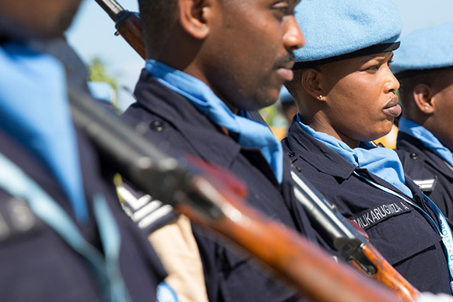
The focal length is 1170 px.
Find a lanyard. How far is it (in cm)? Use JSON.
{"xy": [443, 232], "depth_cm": 202.3}
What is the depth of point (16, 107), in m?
1.23
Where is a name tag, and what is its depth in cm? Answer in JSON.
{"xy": [381, 213], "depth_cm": 192.9}
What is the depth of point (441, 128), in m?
2.39
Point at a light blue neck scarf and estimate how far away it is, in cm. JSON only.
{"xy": [222, 114], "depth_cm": 154.6}
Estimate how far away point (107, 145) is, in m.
1.29
